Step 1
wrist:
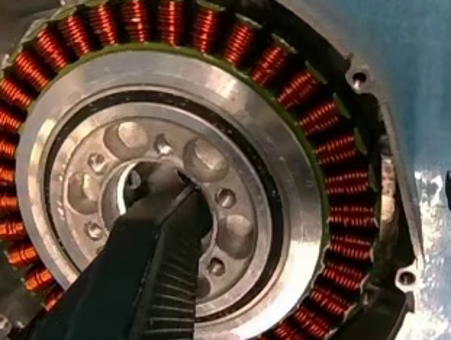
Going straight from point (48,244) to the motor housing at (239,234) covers 0.040 metres.
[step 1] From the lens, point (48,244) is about 0.120 metres away.
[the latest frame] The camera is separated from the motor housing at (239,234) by 0.106 metres.
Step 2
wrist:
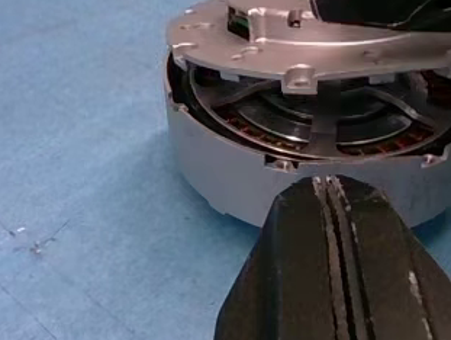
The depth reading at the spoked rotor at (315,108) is 0.146 metres.
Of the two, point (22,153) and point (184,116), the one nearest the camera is point (184,116).
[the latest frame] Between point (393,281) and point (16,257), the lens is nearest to point (393,281).
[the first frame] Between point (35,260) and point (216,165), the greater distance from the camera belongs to point (35,260).
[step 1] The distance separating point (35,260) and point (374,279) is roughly 0.069 metres.
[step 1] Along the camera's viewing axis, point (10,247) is 0.125 metres out.
